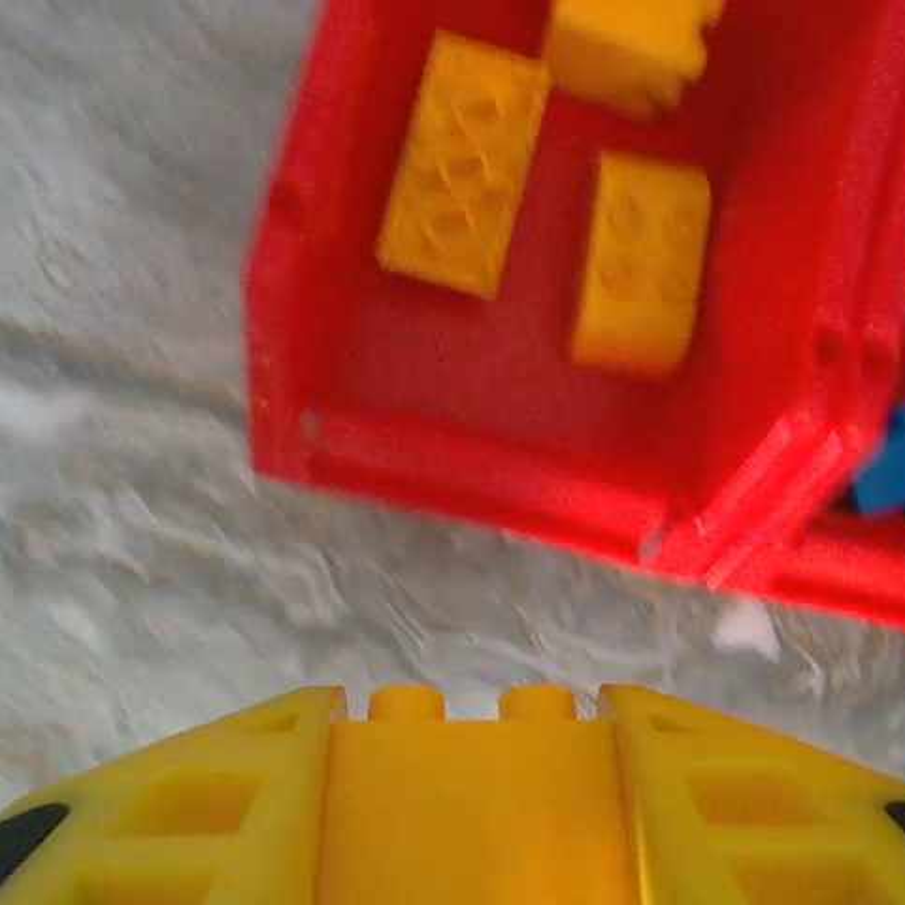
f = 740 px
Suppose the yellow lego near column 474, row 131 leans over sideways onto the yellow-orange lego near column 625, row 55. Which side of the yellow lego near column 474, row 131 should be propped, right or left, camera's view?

right

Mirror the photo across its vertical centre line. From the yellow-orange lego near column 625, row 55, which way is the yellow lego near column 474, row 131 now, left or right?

right

